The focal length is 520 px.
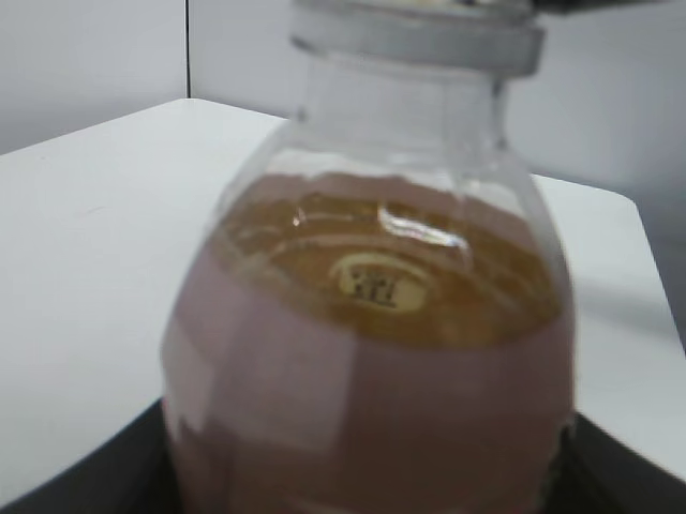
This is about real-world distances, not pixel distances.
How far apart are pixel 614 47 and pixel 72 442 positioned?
46.5 cm

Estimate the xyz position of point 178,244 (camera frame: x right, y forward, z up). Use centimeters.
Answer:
(-9.8, 30.9, -0.1)

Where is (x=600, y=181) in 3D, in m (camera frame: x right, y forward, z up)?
(0.233, 0.485, 0.056)

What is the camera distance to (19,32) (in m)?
0.433

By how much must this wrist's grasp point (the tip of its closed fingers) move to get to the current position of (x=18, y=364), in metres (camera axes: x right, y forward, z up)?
(-0.131, 0.089, -0.016)

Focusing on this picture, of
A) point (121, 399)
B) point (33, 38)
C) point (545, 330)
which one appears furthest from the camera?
point (33, 38)

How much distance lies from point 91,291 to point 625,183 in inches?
17.35

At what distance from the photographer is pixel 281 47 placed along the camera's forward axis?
1.813 feet

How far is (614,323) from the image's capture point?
0.951ft

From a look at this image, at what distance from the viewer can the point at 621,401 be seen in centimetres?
23.4

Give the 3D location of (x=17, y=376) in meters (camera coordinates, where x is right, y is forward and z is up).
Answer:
(-0.126, 0.204, -0.052)

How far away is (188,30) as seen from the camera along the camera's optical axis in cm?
59.1

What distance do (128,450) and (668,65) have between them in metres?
0.484

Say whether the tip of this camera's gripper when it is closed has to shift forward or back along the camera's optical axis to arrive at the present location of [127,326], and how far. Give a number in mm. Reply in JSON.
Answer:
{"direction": "forward", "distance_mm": 119}

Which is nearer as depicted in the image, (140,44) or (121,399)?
(121,399)

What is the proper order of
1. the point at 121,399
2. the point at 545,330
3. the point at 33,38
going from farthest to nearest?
the point at 33,38
the point at 545,330
the point at 121,399

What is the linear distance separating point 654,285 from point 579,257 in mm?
47

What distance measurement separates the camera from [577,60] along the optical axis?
0.452 m

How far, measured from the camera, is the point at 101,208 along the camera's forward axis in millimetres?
332

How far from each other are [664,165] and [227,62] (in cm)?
44.3

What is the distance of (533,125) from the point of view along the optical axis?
490mm

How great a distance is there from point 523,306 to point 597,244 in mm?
115

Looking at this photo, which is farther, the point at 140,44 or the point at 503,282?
the point at 140,44

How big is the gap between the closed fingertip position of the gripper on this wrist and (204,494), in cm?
4.8

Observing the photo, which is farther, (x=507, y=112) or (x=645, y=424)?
(x=507, y=112)

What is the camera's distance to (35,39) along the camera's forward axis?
1.467 ft

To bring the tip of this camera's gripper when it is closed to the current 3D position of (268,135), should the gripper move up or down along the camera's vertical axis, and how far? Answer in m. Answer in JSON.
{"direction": "up", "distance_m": 0.135}
